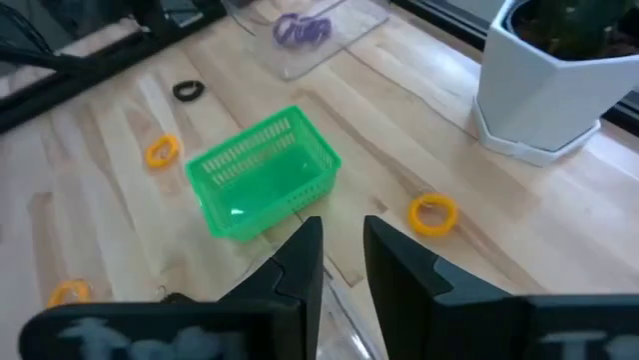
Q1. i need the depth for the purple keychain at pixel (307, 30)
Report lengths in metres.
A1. 0.545 metres

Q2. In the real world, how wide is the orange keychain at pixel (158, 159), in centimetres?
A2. 5.3 centimetres

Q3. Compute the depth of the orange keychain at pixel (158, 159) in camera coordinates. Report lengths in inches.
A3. 18.2 inches

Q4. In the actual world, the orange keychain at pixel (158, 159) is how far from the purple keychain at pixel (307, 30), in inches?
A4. 12.4 inches

